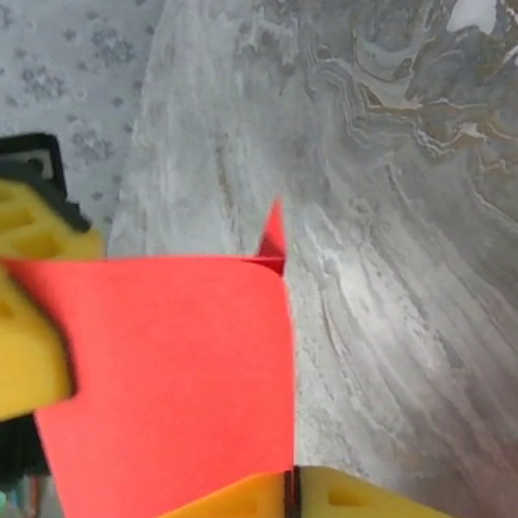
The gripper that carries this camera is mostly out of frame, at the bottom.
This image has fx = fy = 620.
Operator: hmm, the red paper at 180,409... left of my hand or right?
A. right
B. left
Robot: B
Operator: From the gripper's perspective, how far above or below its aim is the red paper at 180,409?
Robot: 0.4 cm up.
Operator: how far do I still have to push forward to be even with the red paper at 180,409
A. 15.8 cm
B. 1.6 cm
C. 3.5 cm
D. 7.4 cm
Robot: B
